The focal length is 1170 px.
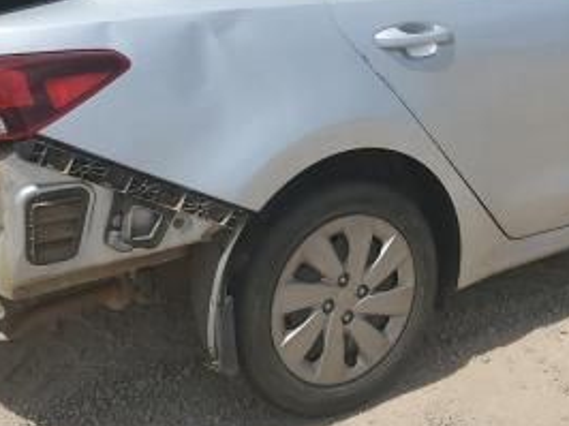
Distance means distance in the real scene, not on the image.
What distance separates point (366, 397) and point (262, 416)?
0.31 metres

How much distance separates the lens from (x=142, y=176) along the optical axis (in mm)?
2859

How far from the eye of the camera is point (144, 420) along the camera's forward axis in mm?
3448

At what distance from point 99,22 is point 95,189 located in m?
0.40

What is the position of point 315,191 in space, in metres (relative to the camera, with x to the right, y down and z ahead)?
(0.08, -0.06, 3.13)

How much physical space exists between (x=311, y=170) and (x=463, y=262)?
68 cm

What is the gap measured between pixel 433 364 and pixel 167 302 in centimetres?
96

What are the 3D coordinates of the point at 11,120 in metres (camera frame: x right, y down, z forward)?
(-0.62, -0.21, 2.77)

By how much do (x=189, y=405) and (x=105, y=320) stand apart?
627 mm

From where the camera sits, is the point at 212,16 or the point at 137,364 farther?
the point at 137,364

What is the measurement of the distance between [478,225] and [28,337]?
4.92 ft

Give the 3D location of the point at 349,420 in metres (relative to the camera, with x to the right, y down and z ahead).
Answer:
(0.19, 0.60, 3.41)

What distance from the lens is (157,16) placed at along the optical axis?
2.89 meters

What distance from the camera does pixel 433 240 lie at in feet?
11.3

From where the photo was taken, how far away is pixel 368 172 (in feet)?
10.7

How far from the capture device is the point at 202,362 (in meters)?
3.73

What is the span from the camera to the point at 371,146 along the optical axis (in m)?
3.16

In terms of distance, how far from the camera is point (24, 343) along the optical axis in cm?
389

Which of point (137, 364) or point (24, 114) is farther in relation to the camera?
point (137, 364)

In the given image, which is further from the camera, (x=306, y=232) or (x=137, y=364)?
(x=137, y=364)

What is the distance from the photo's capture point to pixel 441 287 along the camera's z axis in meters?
3.61
